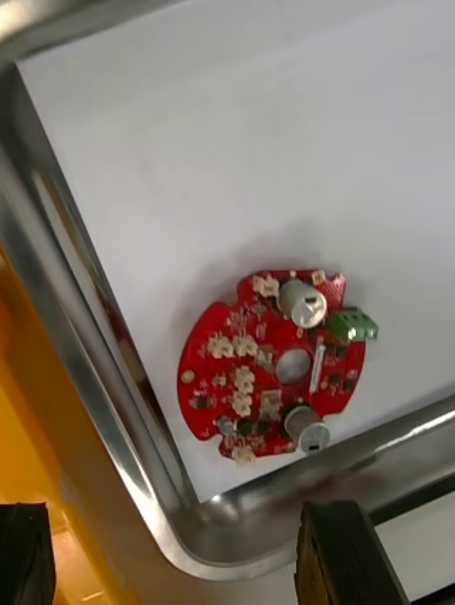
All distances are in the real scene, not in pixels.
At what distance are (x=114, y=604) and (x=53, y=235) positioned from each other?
0.136 metres

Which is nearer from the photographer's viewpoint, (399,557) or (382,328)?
(382,328)

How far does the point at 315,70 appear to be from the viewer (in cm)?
21.8

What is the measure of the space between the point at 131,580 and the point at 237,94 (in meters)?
0.239

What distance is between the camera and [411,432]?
28.7 centimetres

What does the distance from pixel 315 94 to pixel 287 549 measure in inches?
7.80

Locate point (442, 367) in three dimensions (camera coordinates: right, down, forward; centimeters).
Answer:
(10.5, 3.1, 28.5)

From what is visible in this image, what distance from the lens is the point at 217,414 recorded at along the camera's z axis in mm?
248

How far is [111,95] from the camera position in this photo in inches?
7.97

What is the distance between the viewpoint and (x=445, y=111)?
238 millimetres

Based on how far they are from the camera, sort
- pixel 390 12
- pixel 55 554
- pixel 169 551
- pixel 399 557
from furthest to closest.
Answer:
pixel 399 557, pixel 169 551, pixel 390 12, pixel 55 554

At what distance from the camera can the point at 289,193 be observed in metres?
0.234

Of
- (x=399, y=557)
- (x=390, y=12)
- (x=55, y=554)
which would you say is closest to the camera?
(x=55, y=554)

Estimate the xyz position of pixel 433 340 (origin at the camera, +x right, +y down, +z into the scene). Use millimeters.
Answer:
(98, 18, 277)

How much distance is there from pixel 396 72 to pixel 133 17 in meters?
0.109

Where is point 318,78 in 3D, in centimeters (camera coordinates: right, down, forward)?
(3.6, -9.0, 22.0)

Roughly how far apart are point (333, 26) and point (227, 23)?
0.141 ft

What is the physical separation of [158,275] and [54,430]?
0.085 meters

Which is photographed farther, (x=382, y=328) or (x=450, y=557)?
(x=450, y=557)

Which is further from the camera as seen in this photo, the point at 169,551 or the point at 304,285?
the point at 169,551

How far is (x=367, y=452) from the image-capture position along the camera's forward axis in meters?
0.284

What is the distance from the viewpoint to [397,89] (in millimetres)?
229

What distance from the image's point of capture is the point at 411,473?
0.898 feet
